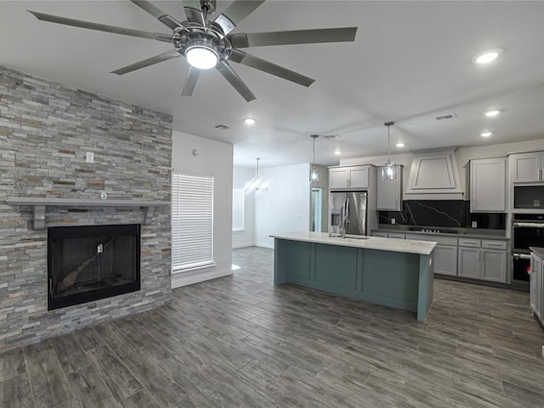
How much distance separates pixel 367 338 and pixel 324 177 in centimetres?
655

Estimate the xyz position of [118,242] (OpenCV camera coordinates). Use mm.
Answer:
(-2081, 521, 3580)

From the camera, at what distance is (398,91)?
2.99 m

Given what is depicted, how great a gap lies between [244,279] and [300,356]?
2755 millimetres

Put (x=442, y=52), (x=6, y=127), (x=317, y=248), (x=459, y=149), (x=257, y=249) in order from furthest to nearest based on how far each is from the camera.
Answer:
(x=257, y=249) → (x=459, y=149) → (x=317, y=248) → (x=6, y=127) → (x=442, y=52)

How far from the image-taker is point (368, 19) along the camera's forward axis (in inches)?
73.1

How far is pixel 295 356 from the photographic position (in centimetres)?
259

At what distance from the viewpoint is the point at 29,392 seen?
211 centimetres

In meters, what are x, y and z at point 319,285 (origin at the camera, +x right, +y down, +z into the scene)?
(0.84, 1.43, 4.59)

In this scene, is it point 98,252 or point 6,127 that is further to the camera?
point 98,252

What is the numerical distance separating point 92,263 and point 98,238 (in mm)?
337

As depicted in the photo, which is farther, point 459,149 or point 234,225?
point 234,225

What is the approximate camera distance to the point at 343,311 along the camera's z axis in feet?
12.1

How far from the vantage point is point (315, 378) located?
227 cm

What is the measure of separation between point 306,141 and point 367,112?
6.18 ft

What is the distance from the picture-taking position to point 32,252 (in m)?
2.83

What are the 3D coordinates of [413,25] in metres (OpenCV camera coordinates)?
(1.02, -1.29, 1.90)

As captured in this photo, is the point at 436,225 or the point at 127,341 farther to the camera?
the point at 436,225

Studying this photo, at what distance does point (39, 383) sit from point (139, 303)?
1.45 m

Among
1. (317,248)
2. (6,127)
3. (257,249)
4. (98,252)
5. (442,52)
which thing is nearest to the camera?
(442,52)

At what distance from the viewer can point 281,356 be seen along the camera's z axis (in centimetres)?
259

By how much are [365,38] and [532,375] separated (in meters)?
3.27

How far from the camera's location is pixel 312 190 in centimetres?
851
